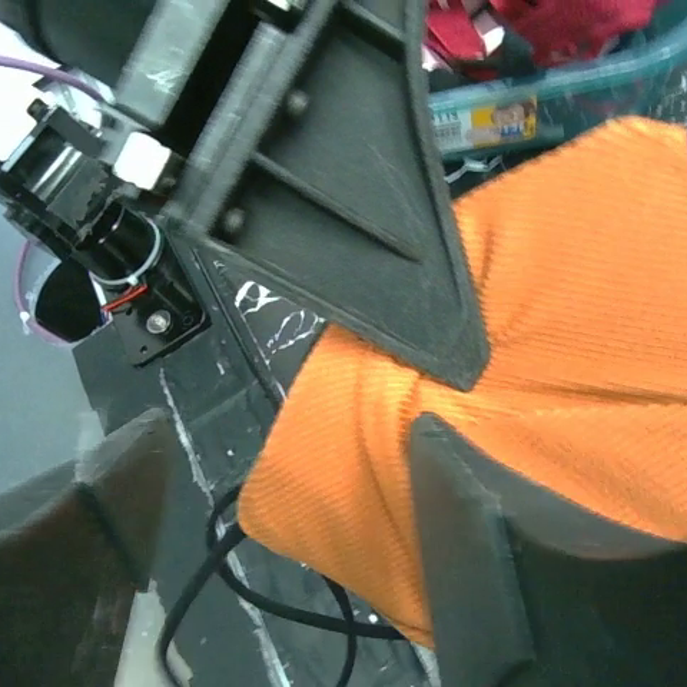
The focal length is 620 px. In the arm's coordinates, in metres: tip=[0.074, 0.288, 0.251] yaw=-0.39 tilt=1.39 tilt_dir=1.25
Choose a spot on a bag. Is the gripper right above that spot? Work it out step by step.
Bag: pixel (679, 397)
Where the gripper would land: (301, 435)
Offset right in the image ≈ 0.086 m
Offset up in the image ≈ -0.004 m
Image right, in the arm's axes = (cos(yaw), sin(yaw)) = (cos(-0.39), sin(-0.39)) = (0.925, -0.380)
Image up, in the arm's axes = (-sin(yaw), cos(yaw)) = (0.380, 0.925)
Move = offset right · image right + offset up · image up = 0.086 · (0.925, -0.380) + (-0.004) · (0.380, 0.925) = (0.078, -0.036) m
Goal = tip + move = (0.074, 0.288) + (0.078, -0.036) = (0.152, 0.252) m
Distance to move = √(0.078² + (-0.036)²) = 0.086 m
Lined up (within 0.02 m)? 0.086 ≥ 0.02, so no
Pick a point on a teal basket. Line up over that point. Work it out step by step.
Teal basket: pixel (503, 115)
Where the gripper would land: (301, 435)
Offset right in the image ≈ 0.075 m
Offset up in the image ≈ 0.263 m
Image right, in the arm's axes = (cos(yaw), sin(yaw)) = (cos(-0.39), sin(-0.39)) = (0.925, -0.380)
Image up, in the arm's axes = (-sin(yaw), cos(yaw)) = (0.380, 0.925)
Move = offset right · image right + offset up · image up = 0.075 · (0.925, -0.380) + 0.263 · (0.380, 0.925) = (0.169, 0.215) m
Goal = tip + move = (0.074, 0.288) + (0.169, 0.215) = (0.243, 0.503) m
Distance to move = √(0.169² + 0.215²) = 0.273 m
Lined up before moving (within 0.02 m)? 0.273 ≥ 0.02, so no
